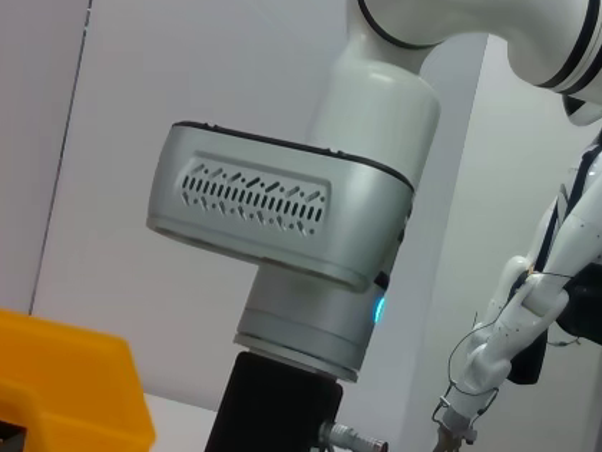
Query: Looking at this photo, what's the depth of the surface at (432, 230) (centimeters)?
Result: It's 88 cm away.
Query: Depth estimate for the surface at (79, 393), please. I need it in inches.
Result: It's 24 in away.
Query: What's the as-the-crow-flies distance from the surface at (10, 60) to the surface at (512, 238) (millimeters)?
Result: Around 2010 mm, point to point.
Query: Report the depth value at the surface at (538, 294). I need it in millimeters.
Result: Close to 2210 mm.
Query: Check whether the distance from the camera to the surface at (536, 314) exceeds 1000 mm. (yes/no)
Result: yes
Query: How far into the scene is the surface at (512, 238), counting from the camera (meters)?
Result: Roughly 2.59 m from the viewpoint.
